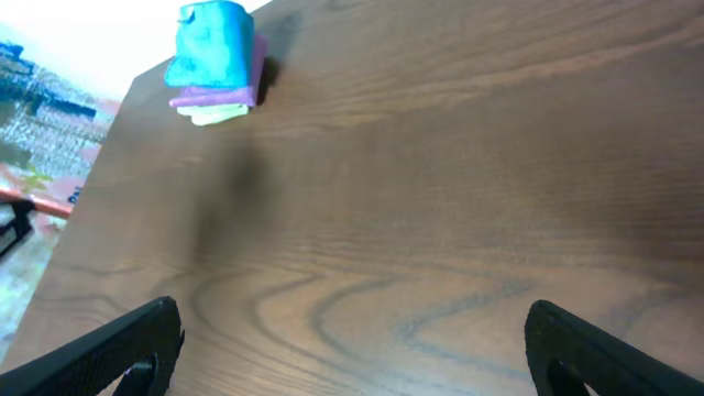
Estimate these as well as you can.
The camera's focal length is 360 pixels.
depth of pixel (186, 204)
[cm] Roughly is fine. 57
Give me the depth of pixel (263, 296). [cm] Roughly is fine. 40
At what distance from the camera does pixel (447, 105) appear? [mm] 358
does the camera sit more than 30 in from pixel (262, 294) nope
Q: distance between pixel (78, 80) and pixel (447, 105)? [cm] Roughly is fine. 121
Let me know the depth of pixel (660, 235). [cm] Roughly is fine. 23
